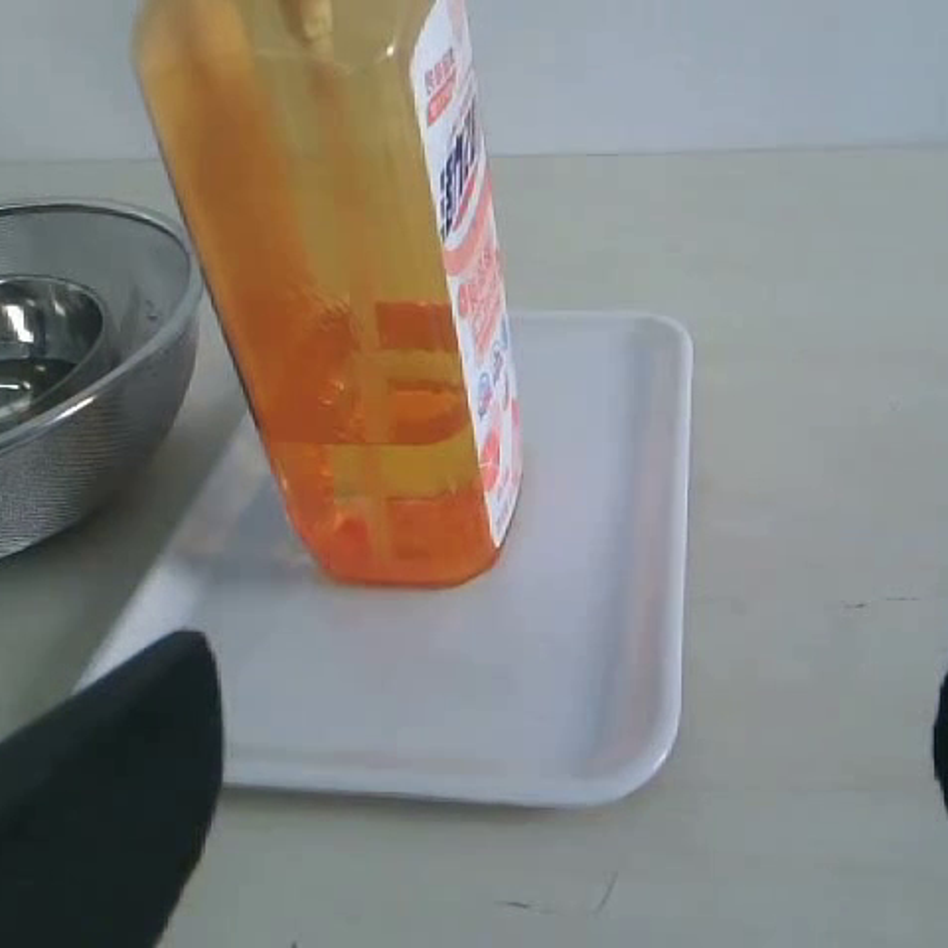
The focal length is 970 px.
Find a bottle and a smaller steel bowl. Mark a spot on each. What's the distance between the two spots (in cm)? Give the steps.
Bottle: at (316, 123), depth ≈ 25.4 cm
Smaller steel bowl: at (76, 291), depth ≈ 41.6 cm
Offset in the image plane ≈ 14.7 cm
Depth offset = 41.6 − 25.4 = 16.2 cm
Straight-line distance = √(offset in the image plane² + depth offset²) = √(14.7² + 16.2²) = 21.9 cm
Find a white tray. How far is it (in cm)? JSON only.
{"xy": [522, 686], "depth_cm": 32.4}
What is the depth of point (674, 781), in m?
0.292
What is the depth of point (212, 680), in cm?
11.7
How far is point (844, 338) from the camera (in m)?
0.477
